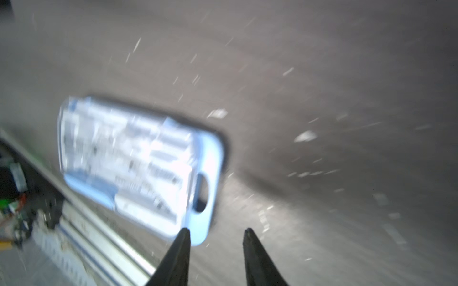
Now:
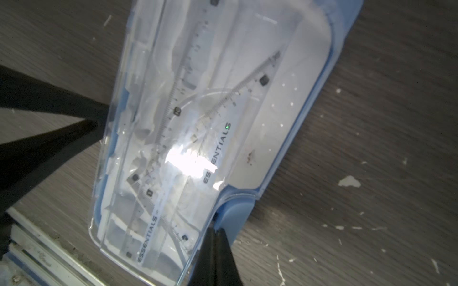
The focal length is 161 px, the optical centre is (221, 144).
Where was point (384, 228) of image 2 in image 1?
[329, 172]
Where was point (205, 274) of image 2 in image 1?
on the gripper
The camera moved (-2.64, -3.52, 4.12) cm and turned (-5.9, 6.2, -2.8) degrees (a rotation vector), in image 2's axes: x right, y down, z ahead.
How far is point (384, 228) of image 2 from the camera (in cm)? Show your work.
Same point in image 1: (329, 172)
Lens distortion: small, but non-square pixels can throw off triangulation
Depth ≈ 9.3 cm
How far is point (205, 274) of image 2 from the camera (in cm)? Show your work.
Same point in image 1: it moves with the camera, so can't triangulate
Depth ≈ 6.1 cm
